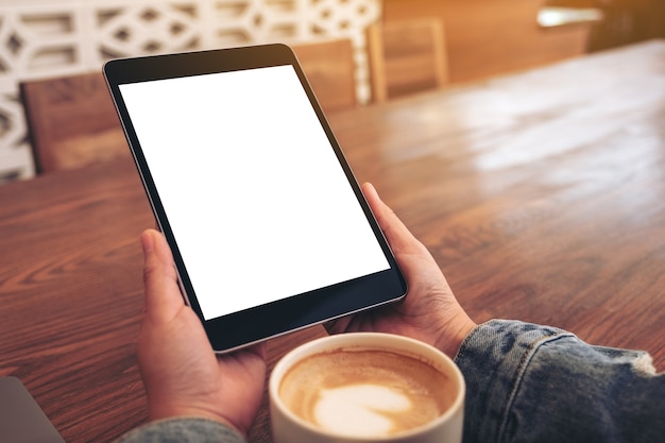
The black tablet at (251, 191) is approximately 0.115 m in width.
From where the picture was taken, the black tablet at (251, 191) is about 0.643 m away.
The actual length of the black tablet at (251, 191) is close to 0.185 m.
